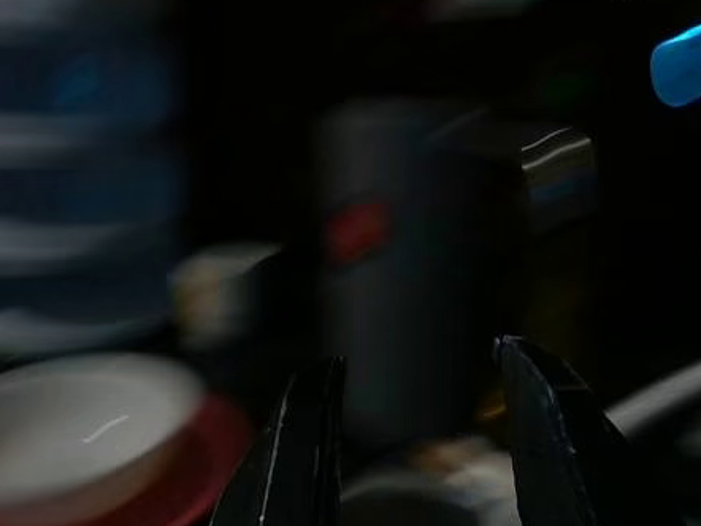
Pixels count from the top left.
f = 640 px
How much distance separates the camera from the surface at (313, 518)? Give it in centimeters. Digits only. 7.2
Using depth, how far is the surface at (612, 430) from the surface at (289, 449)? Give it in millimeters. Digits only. 42
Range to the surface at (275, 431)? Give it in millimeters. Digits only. 82
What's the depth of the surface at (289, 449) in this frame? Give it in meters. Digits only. 0.078
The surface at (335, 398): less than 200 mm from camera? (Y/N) Y.
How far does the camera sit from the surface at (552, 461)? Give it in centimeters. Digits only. 7.9
